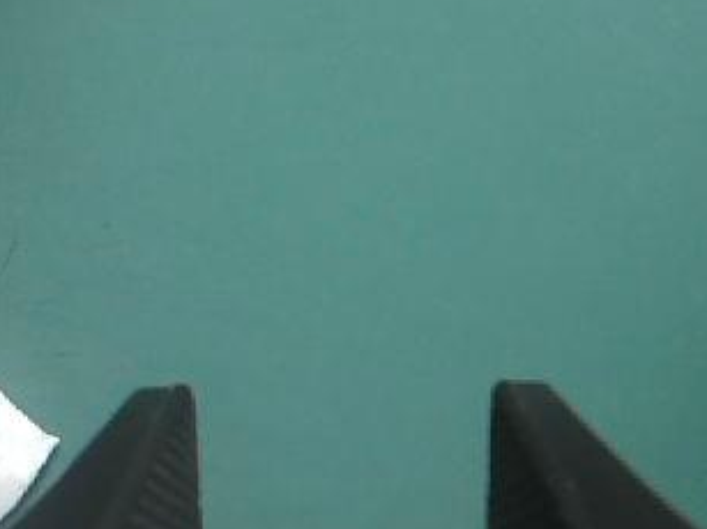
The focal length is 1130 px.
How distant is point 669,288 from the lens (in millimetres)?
506

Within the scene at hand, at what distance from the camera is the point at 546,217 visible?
50.5 cm

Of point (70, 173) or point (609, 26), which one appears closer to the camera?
point (70, 173)

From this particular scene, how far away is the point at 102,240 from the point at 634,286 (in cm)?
22.9

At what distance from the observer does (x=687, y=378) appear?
493 millimetres

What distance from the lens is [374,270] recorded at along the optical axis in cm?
47.7

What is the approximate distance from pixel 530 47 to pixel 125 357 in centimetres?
24.1

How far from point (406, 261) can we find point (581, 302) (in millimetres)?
78

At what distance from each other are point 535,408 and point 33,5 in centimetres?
42.2

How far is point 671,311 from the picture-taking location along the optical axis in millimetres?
503

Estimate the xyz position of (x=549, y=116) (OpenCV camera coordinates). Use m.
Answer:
(0.090, -0.069, 0.524)

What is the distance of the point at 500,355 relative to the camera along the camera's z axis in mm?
477

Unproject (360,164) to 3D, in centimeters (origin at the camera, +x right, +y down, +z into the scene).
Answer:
(0.3, -4.4, 49.4)

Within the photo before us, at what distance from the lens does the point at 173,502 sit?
108 millimetres

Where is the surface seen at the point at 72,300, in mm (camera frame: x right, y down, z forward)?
(-109, 14, 443)

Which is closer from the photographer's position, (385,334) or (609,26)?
(385,334)

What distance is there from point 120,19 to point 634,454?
284 millimetres

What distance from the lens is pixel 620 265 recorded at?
0.51 meters

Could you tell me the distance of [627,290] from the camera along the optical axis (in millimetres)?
501

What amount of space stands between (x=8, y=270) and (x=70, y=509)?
365 millimetres

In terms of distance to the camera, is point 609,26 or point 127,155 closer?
point 127,155
